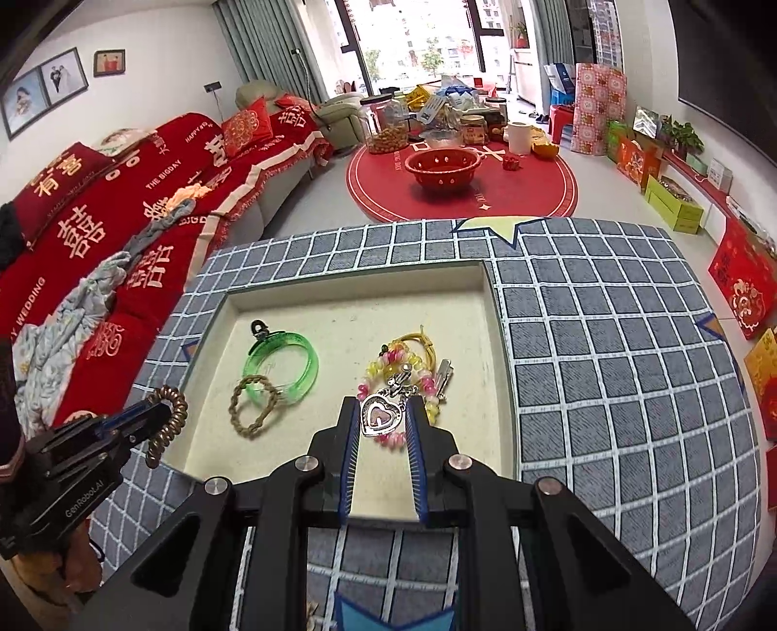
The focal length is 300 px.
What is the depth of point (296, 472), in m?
0.075
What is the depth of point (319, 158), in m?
1.954
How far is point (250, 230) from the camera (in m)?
1.249
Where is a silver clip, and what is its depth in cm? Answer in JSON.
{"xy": [443, 375], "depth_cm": 22.3}
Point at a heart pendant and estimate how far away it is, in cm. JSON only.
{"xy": [381, 417], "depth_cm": 13.5}
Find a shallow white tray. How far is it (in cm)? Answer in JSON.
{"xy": [346, 314], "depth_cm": 29.7}
